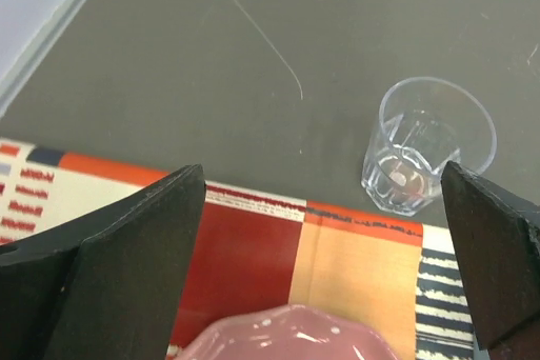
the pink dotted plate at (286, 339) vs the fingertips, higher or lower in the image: Lower
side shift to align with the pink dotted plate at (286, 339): Left: 2.1 cm
